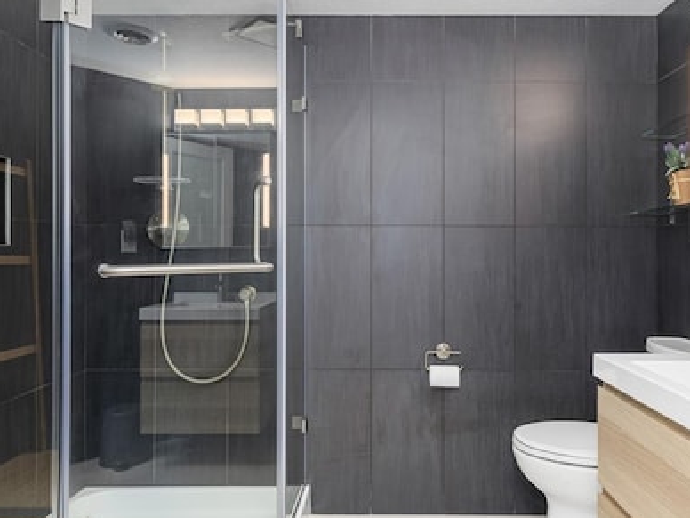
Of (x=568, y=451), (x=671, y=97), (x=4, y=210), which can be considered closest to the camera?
(x=4, y=210)

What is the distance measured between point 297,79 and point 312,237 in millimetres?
685

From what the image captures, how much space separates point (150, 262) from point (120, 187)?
0.24 m

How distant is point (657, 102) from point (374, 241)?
1411 mm

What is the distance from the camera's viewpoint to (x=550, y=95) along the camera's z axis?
2700 millimetres

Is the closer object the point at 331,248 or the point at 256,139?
the point at 256,139

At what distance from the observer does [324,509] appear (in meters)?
2.79

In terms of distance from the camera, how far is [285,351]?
7.78 ft

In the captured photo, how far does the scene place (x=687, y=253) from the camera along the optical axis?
2.41 metres

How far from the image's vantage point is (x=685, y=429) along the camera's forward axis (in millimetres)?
1379

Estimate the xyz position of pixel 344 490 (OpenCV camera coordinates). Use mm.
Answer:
(1, 1030, 2782)

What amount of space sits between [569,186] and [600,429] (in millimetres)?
1190

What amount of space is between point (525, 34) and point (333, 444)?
2.02m

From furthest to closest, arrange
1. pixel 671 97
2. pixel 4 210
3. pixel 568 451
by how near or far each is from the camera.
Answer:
pixel 671 97
pixel 568 451
pixel 4 210

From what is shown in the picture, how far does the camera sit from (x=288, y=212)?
2409mm

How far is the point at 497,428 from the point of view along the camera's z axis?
2731mm

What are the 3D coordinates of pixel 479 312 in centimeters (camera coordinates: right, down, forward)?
(60, 24, 274)

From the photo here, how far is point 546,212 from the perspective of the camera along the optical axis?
271 cm

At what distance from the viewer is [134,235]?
187cm

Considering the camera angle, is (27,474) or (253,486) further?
(253,486)

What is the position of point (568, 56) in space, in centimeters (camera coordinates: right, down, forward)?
(100, -91, 269)

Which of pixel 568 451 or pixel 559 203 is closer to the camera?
pixel 568 451

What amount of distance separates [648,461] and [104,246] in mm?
1591
